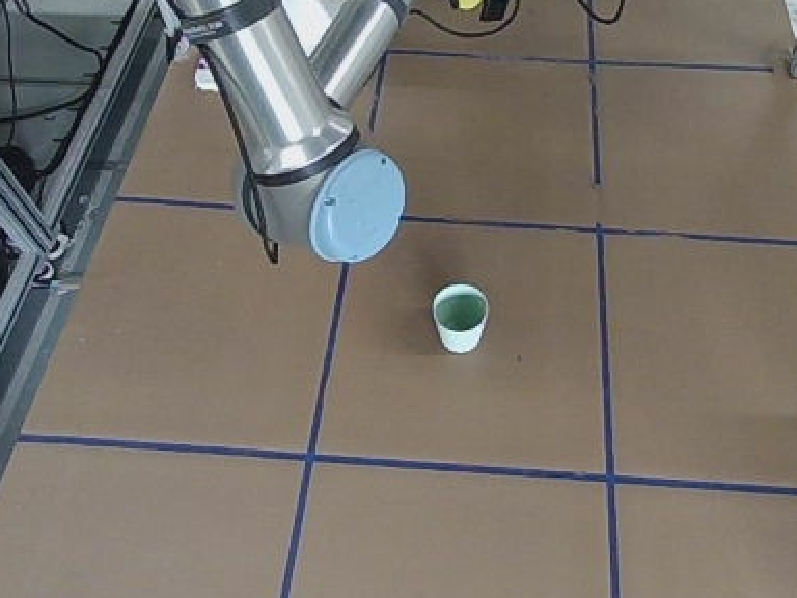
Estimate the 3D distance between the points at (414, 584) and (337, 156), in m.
0.538
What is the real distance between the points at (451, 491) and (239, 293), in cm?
44.0
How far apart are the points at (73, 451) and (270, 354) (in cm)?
28.4
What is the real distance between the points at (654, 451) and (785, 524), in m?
0.179
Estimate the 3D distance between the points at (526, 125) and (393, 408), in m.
0.576
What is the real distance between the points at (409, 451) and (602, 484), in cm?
25.8
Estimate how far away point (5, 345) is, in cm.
197.1
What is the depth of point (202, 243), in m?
1.225
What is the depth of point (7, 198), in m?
1.945
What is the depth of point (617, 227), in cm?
124.1
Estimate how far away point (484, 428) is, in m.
1.048
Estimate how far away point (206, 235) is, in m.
1.232
